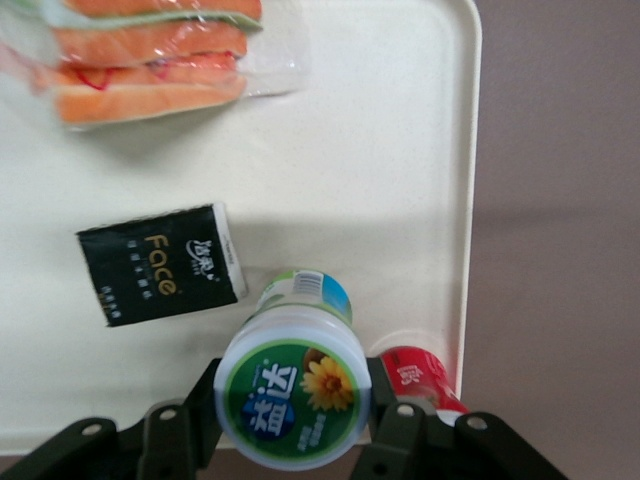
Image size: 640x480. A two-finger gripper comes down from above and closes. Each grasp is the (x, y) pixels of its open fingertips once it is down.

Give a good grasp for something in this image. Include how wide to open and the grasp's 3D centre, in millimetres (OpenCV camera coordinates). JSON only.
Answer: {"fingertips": [[165, 193], [182, 320]], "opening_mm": 75, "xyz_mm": [-85, 11, 218]}

